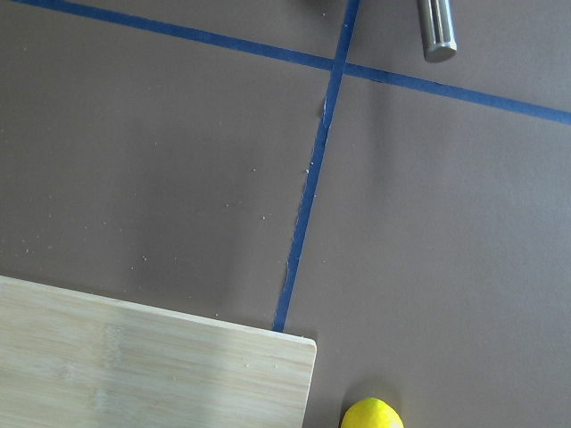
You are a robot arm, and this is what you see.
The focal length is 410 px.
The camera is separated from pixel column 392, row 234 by 36.7 centimetres.
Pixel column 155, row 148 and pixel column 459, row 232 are 28.1 centimetres apart.
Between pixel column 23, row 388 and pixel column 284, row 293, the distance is 24.1 centimetres.
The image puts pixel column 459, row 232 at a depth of 36.6 centimetres.
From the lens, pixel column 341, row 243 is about 36.8 centimetres away.
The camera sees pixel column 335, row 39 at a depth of 36.6 centimetres.
